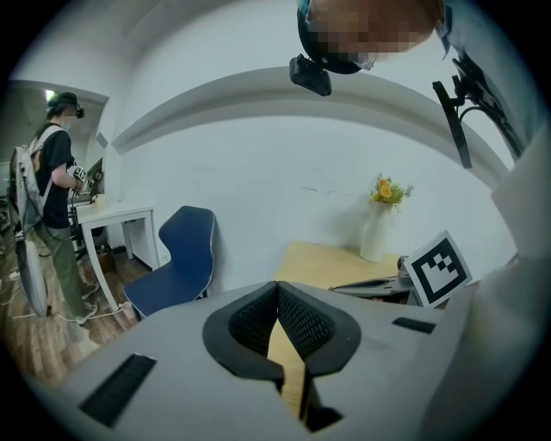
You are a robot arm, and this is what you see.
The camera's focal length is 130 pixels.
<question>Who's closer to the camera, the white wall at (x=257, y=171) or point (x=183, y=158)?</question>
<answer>white wall at (x=257, y=171)</answer>
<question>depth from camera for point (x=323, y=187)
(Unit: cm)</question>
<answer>58.7</answer>
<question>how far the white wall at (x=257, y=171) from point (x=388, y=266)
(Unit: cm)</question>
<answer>75.9</answer>
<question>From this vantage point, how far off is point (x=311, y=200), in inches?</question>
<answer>24.1</answer>
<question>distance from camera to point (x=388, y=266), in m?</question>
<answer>0.430</answer>
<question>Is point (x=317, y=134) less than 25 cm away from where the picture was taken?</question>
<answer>No</answer>
